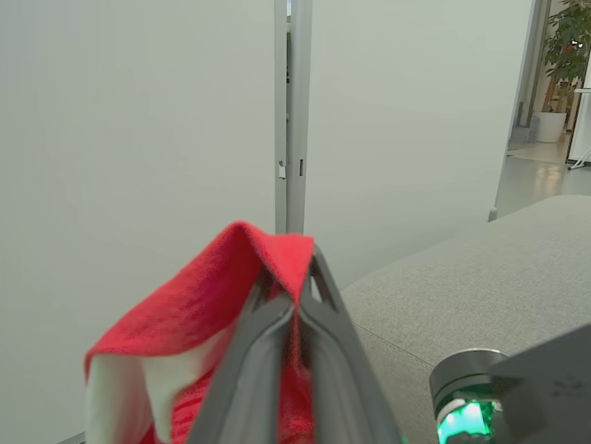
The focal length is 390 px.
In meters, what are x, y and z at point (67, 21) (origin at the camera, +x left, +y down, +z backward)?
(0.304, -0.268, -0.523)

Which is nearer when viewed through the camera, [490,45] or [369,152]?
[369,152]

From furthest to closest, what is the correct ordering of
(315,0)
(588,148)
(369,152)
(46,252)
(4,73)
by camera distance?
(588,148) > (369,152) > (315,0) > (46,252) > (4,73)

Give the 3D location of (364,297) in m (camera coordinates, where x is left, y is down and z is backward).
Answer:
(-0.110, 0.121, -0.613)

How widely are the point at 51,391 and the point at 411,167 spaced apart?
0.961 m

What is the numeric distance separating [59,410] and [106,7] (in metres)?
0.655

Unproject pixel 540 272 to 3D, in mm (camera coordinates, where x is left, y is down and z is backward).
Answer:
(-411, 85, -647)

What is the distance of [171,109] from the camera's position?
0.644 metres

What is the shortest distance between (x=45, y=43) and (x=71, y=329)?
0.432 meters

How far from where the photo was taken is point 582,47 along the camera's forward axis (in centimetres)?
373.1

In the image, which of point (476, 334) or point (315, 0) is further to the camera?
point (315, 0)

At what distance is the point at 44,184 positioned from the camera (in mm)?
550

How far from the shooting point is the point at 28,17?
49.4 cm

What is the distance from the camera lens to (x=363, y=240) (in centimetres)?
103.4

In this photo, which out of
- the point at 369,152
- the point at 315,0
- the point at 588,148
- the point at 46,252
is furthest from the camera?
the point at 588,148

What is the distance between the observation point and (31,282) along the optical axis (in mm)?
567

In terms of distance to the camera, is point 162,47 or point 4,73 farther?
point 162,47

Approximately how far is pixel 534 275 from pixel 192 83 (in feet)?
2.121

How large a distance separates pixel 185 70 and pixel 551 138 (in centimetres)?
462.3

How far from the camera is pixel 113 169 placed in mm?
608

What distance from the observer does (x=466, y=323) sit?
1.697 ft

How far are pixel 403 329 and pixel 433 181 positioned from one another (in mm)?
719

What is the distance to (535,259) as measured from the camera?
2.298 ft
